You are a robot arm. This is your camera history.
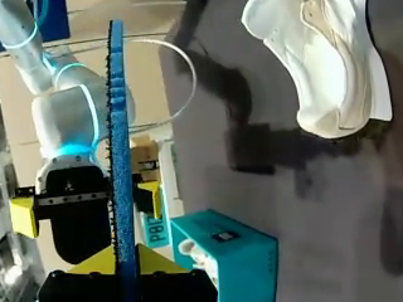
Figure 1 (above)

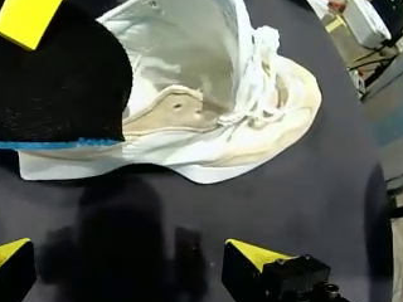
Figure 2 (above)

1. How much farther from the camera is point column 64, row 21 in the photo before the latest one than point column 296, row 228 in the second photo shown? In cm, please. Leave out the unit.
135.4
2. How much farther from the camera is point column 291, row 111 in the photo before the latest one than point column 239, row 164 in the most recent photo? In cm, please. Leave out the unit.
21.8
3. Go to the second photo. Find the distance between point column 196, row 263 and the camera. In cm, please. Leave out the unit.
21.2
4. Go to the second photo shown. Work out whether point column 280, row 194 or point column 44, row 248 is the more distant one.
point column 280, row 194
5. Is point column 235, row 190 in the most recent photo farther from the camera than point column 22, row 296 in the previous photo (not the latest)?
no
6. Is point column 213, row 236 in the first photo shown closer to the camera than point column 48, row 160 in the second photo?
no
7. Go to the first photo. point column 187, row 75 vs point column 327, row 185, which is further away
point column 187, row 75
